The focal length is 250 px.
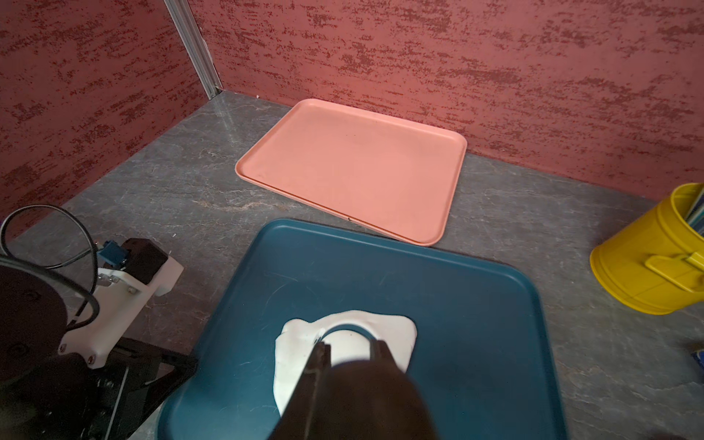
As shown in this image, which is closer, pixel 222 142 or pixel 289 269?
pixel 289 269

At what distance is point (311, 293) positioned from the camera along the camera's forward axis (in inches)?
12.56

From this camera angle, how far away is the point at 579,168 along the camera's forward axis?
434mm

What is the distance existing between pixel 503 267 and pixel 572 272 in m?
0.093

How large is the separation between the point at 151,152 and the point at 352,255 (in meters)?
0.475

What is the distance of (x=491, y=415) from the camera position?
0.241 meters

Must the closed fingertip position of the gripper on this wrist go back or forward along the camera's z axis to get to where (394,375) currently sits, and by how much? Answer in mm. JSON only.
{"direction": "back", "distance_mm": 21}

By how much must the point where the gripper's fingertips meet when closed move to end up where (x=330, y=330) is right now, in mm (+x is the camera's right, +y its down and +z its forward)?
(-20, 75, 194)

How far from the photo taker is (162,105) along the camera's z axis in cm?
60.0

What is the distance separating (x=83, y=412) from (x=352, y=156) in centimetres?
43.0

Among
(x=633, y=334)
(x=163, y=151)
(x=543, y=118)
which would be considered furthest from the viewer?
(x=163, y=151)

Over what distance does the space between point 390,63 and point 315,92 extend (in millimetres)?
193

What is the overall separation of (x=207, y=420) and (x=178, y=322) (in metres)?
0.116

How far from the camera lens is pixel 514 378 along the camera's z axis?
258mm

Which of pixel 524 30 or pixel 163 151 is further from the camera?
pixel 163 151

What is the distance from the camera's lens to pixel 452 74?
1.376 ft

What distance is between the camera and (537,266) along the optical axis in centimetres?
33.3

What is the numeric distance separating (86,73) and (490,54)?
71.8 centimetres

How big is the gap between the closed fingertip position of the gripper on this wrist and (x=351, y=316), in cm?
21.3

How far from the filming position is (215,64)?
2.150 feet

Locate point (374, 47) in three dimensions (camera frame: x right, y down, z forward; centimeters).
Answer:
(4.8, -28.3, 44.6)

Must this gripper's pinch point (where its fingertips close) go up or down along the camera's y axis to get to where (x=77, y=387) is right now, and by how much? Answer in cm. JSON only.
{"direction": "down", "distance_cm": 6.0}

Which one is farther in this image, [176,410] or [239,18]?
[239,18]

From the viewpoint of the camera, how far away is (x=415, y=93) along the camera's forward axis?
47.2 centimetres

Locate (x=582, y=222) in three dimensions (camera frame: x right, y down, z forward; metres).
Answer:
(0.353, 0.010, 0.371)

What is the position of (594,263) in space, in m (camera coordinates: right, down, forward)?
(0.326, 0.059, 0.326)

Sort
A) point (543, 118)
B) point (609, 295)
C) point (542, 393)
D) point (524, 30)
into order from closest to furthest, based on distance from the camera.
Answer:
point (542, 393) → point (609, 295) → point (524, 30) → point (543, 118)
